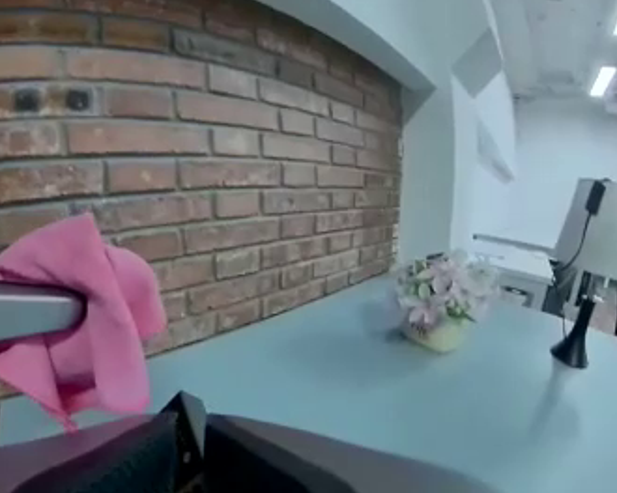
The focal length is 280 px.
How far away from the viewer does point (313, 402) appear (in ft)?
1.266

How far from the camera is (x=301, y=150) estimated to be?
0.648 metres

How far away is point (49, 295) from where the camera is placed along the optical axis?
0.361 ft

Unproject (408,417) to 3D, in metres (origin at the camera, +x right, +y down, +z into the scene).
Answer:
(0.156, 0.232, 0.378)

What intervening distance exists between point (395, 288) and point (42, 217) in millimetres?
607

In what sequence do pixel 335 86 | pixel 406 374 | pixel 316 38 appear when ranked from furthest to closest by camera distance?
pixel 335 86 → pixel 316 38 → pixel 406 374

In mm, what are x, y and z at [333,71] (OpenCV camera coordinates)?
(90, -448, 711)

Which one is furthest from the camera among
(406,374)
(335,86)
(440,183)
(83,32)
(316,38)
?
(440,183)

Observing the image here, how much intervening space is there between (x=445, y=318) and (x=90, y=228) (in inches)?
22.12

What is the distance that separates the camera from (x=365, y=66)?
82.9cm

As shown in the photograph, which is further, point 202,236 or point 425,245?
point 425,245

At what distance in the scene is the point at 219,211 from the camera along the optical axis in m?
0.495

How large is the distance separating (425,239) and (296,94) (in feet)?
2.272

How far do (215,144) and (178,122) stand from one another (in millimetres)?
79

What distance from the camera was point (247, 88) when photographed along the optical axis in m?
0.509

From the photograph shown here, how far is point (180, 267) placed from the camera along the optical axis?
1.457ft

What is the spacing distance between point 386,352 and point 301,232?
0.318 metres

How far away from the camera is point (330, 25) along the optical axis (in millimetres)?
568

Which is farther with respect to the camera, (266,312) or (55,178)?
(266,312)

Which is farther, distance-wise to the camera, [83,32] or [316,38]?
[316,38]

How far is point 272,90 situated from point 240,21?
0.152 m

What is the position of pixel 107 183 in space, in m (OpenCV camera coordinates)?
(-0.279, -0.099, 0.330)

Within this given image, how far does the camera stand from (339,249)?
2.691ft
